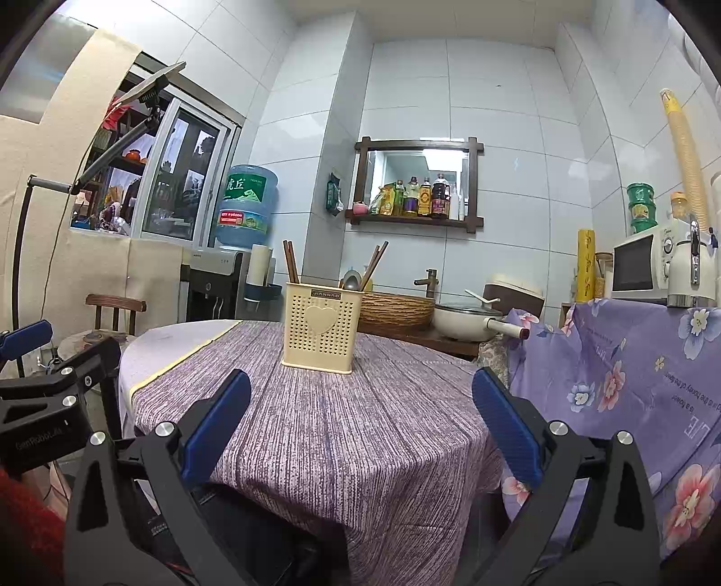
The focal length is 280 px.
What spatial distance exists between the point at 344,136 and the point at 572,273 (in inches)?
59.20

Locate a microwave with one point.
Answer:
[640,266]

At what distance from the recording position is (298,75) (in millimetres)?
1341

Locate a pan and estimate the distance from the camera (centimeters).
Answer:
[469, 320], 94.0 centimeters

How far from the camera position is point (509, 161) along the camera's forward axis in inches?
51.43

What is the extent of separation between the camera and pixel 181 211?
1124mm

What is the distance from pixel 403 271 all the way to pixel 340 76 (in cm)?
122.7

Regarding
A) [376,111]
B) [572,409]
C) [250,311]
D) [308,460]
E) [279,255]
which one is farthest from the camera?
[376,111]

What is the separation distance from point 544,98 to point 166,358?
2.237 metres

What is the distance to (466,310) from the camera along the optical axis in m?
0.954

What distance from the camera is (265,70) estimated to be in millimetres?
1306

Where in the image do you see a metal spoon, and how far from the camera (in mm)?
(352, 281), 539 mm

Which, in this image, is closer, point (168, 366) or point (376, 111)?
point (168, 366)

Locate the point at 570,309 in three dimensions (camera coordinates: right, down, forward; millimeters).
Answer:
(967, 83, 1017)

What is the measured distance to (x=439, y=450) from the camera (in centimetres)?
25.5

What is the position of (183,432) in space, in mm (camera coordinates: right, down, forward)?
(-57, 46, 67)

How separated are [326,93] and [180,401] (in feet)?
5.212

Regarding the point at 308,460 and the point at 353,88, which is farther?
the point at 353,88

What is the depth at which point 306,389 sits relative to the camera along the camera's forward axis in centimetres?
39.5

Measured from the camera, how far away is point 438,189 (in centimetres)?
134.5

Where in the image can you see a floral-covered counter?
(631, 370)
